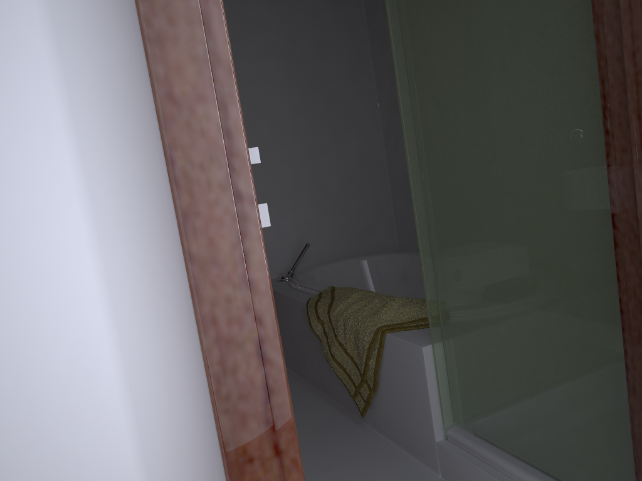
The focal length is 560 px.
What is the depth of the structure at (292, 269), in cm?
332.7
